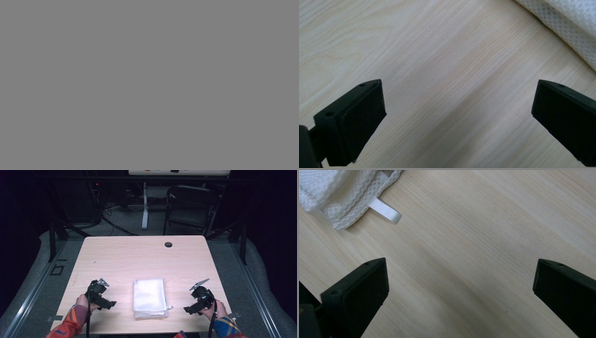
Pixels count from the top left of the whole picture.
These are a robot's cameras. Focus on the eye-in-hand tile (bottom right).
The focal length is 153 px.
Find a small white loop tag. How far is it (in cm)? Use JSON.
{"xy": [384, 210], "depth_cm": 14.4}
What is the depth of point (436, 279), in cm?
13.8
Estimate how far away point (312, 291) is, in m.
0.145
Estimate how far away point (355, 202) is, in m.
0.137
